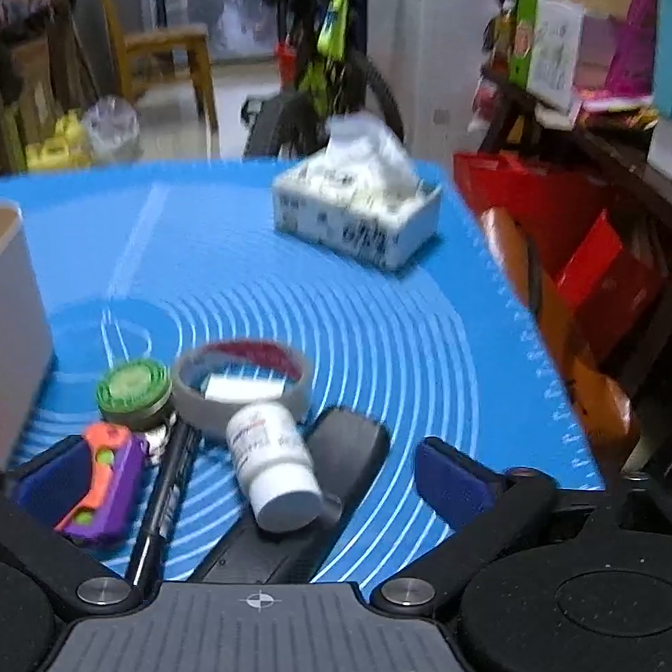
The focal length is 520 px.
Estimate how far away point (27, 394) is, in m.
0.311
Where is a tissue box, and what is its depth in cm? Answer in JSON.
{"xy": [358, 214], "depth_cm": 41.7}
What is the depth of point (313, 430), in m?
0.294
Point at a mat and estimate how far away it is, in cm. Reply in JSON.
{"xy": [400, 321], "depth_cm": 37.9}
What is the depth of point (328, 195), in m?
0.432
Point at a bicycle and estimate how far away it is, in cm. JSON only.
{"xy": [324, 64], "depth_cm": 95.6}
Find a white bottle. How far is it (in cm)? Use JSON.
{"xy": [273, 460], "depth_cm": 23.8}
